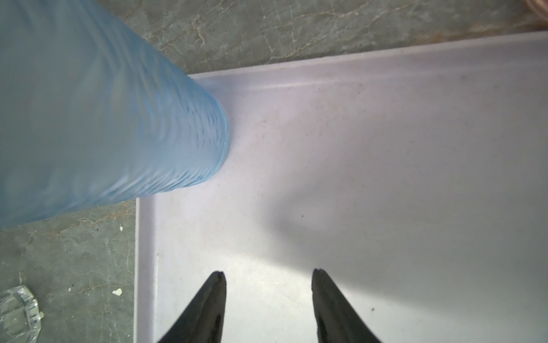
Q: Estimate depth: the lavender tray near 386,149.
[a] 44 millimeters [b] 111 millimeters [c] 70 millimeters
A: [b]
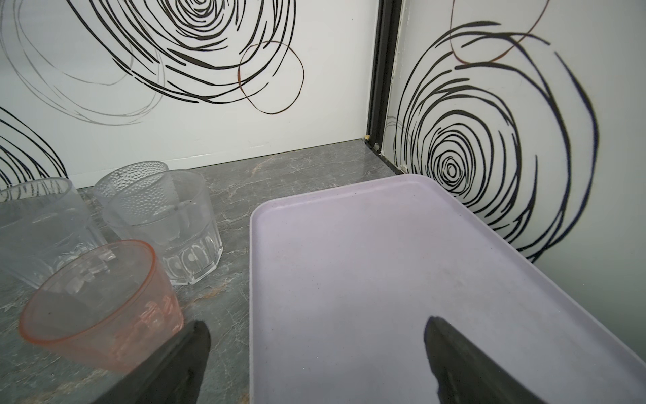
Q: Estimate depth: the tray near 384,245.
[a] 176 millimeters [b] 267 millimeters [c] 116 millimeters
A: [b]
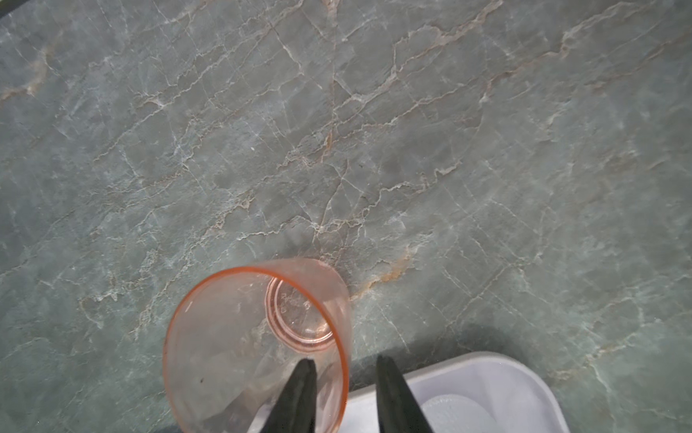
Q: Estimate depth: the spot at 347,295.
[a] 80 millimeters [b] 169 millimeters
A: [b]
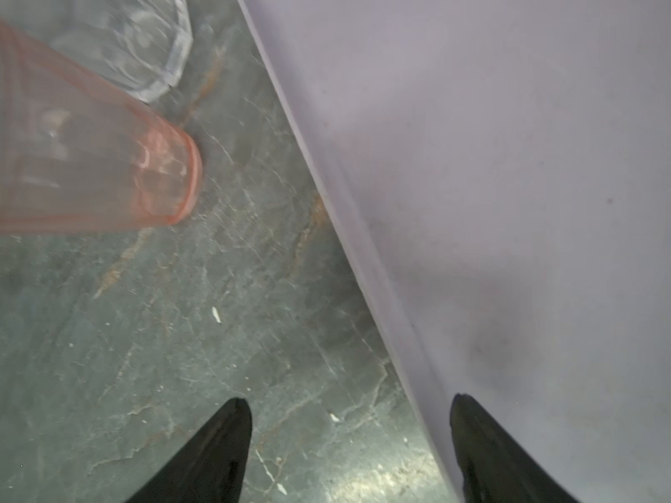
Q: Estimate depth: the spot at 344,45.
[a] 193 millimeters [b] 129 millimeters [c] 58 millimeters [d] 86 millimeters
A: [b]
